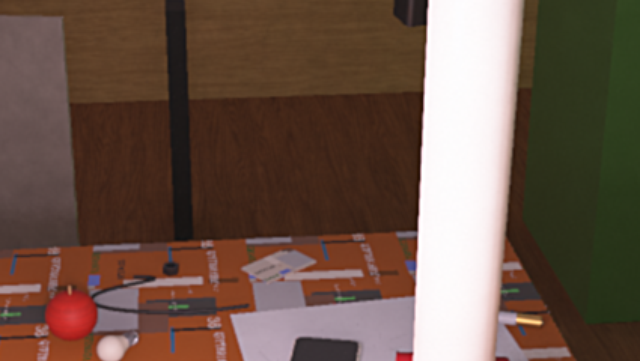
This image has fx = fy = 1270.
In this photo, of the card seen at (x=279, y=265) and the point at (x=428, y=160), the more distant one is the card seen at (x=279, y=265).
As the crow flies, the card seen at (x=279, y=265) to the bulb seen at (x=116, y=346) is 0.30 m.
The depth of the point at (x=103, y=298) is 1.58 m.
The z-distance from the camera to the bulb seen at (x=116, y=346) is 1.43 m.
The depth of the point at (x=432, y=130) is 0.99 m.
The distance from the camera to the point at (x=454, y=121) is 0.98 m.
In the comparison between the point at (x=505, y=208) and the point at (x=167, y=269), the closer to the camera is the point at (x=505, y=208).
